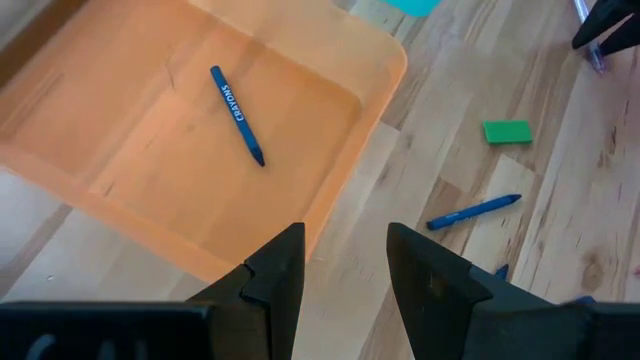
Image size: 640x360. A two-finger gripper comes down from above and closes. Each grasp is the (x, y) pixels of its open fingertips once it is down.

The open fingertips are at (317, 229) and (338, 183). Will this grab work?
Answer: No

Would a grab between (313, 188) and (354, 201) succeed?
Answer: Yes

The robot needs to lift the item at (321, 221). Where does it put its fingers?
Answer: [[318, 187], [350, 204]]

